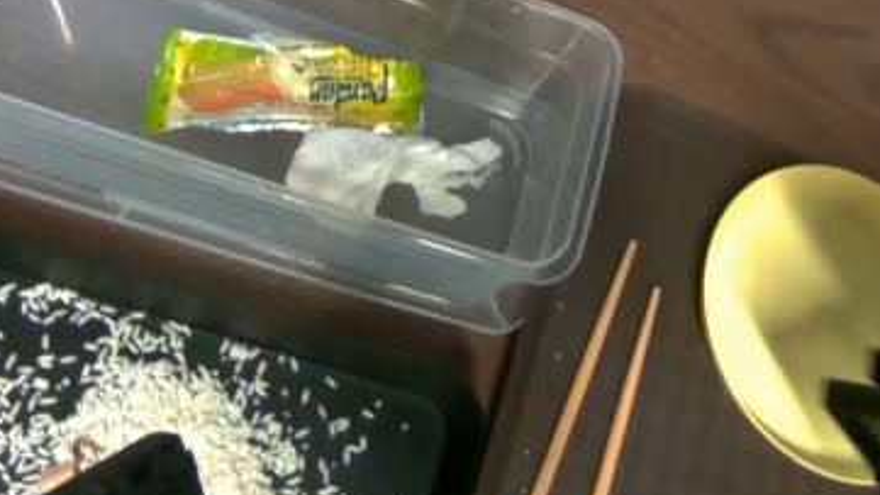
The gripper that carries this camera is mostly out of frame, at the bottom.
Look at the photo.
What forward advance puts the fingertips level with the snack wrapper? Roughly is fine. -> 32 cm
lateral delta fingertips to the snack wrapper
Roughly is fine. -> Left: 13 cm
